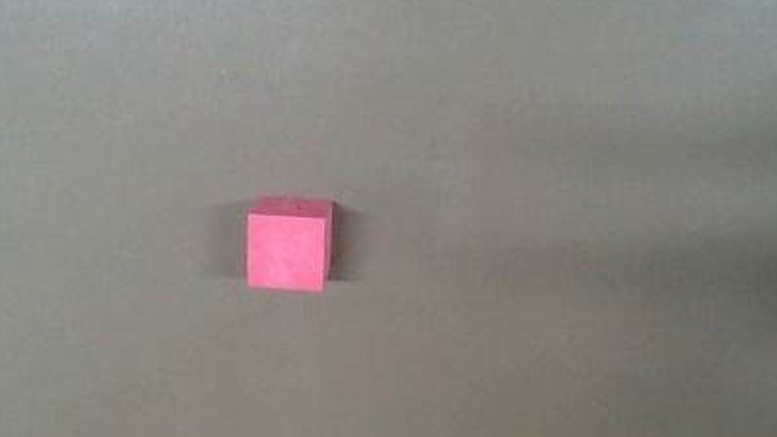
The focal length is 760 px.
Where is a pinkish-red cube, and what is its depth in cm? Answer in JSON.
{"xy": [288, 228], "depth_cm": 57.1}
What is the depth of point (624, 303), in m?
0.638
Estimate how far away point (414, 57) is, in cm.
59.7
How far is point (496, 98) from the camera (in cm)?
60.2
